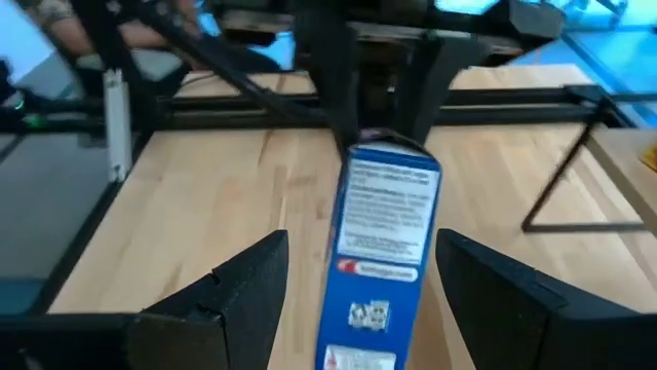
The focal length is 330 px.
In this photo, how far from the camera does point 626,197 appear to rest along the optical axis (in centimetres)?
24.7

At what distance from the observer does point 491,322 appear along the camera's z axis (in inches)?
2.96

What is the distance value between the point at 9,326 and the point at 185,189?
0.45 metres

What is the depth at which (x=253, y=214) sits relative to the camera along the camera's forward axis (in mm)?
424

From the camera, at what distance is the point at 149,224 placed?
41.7 cm

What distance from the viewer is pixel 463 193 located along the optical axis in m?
0.44

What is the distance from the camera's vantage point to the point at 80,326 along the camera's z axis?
0.115 feet

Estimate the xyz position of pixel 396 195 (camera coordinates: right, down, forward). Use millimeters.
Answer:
(26, 5, 140)

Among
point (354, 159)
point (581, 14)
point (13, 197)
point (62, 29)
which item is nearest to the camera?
point (354, 159)

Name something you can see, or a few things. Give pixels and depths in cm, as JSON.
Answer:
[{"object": "box", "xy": [379, 236], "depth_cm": 14.1}]

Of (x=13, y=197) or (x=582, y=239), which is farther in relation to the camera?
(x=13, y=197)

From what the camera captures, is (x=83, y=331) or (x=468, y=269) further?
(x=468, y=269)

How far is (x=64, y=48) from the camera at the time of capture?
80.9 centimetres

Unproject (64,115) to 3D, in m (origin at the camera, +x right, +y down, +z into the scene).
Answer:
(-0.463, -0.118, 0.563)

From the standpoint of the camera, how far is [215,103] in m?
0.56

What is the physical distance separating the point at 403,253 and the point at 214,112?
19.56 inches

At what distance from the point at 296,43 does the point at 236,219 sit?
0.30m

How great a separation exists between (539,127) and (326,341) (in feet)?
1.72
